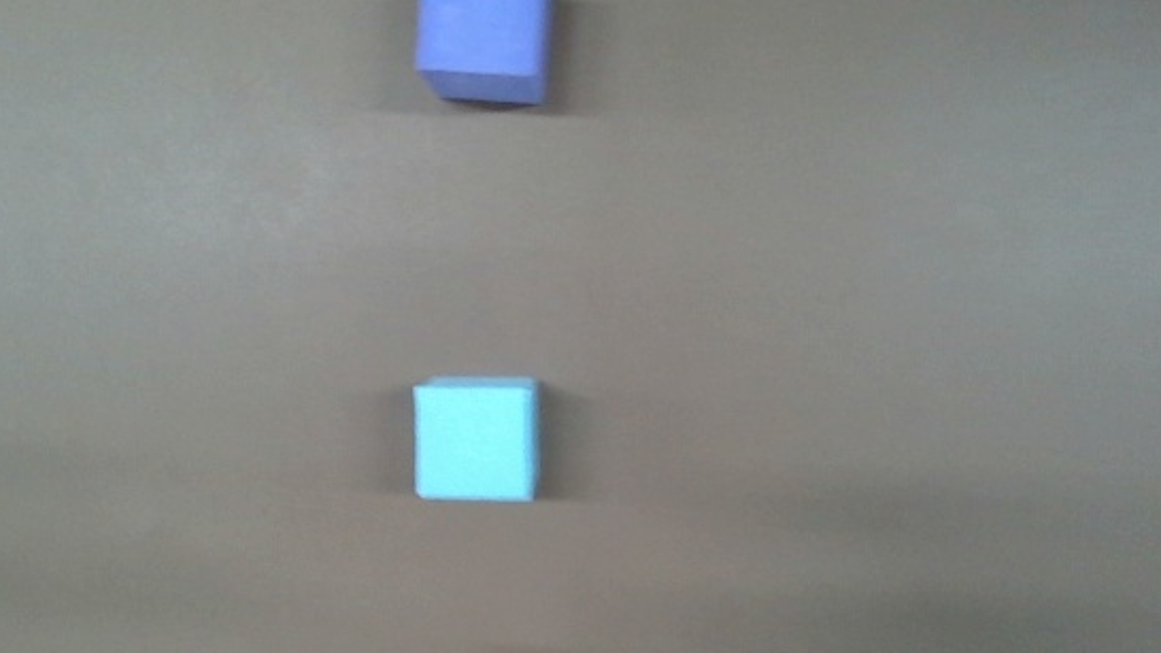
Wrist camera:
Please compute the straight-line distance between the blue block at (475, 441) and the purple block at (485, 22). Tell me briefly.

Straight line: 21.0 centimetres.

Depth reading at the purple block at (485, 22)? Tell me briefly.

Approximately 40.5 centimetres.

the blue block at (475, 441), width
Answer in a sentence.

I'd say 6.6 centimetres.

